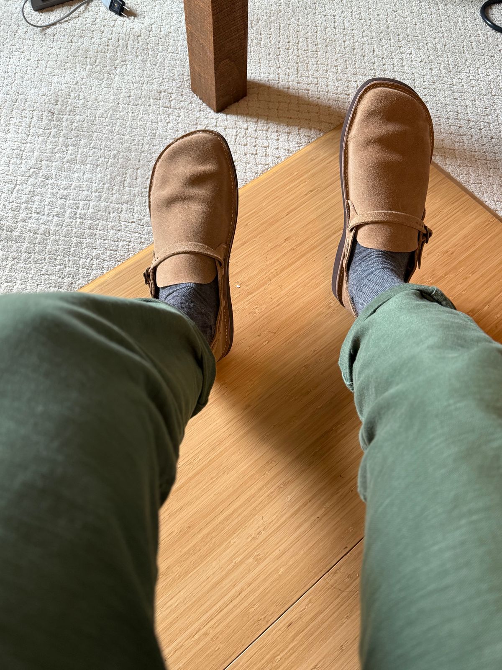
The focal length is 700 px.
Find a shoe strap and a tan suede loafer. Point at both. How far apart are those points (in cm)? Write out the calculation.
Shoe strap: pixel (180, 251), depth ~ 73.5 cm
Tan suede loafer: pixel (383, 175), depth ~ 78.2 cm
Gap across the image ~ 24.0 cm
Depth gap = 78.2 - 73.5 = 4.7 cm
Total distance = sqrt(gap across the image**2 + depth gap**2) = sqrt(24.0**2 + 4.7**2) = 24.5 cm
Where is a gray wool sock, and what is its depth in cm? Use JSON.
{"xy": [374, 273], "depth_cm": 72.8}
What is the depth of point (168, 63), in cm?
96.0
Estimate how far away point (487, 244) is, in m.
0.783
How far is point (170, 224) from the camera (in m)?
0.777
